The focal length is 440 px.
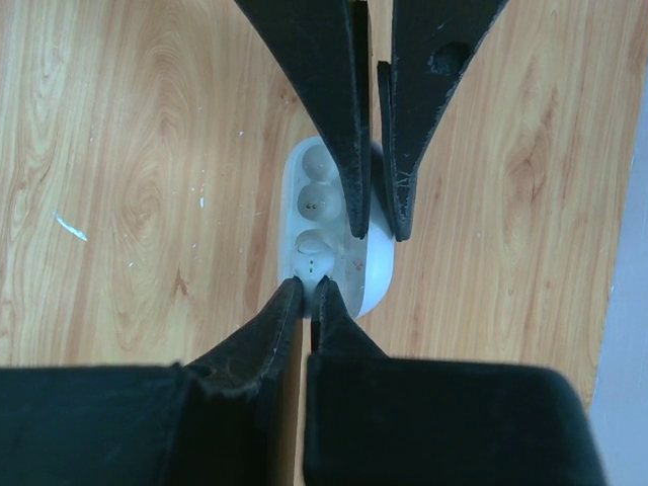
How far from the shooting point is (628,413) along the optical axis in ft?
1.620

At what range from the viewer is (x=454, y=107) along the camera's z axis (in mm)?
448

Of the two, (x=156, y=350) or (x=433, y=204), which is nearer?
(x=156, y=350)

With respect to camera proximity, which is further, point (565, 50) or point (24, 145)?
point (565, 50)

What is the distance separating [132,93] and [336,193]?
0.278 meters

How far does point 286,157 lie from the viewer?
0.398m

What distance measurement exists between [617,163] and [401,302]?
0.324 m

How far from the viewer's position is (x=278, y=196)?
399 millimetres

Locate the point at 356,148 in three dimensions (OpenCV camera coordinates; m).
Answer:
(0.008, -0.024, 0.111)

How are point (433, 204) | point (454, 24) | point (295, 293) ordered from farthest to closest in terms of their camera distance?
point (433, 204)
point (295, 293)
point (454, 24)

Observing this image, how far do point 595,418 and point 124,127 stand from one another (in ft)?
2.001

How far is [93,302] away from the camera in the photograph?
35.8 centimetres

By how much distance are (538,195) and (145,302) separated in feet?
1.393

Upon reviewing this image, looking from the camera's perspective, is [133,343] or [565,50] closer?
[133,343]

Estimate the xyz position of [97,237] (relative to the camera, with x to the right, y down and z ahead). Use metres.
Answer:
(-0.187, -0.005, 0.356)

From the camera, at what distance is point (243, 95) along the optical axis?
38.3 centimetres

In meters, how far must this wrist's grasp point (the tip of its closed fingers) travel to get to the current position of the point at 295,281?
0.011

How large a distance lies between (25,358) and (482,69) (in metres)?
0.504

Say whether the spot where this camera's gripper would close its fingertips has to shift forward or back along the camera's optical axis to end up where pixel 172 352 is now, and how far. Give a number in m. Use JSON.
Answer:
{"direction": "forward", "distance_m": 0.232}

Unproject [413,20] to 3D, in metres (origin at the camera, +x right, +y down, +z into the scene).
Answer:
(0.016, -0.039, 0.075)

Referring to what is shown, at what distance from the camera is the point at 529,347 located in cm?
50.2

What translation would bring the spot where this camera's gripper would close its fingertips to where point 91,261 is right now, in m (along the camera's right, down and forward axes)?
(-0.185, -0.002, 0.206)

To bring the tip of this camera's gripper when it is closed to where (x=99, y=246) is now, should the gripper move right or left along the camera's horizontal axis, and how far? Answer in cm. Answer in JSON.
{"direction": "left", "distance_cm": 17.8}

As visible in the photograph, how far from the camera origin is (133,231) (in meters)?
0.364

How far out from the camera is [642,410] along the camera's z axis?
18.91 inches

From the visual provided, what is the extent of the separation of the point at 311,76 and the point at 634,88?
0.592 m

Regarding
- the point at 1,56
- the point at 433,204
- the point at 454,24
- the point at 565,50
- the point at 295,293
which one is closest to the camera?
the point at 454,24
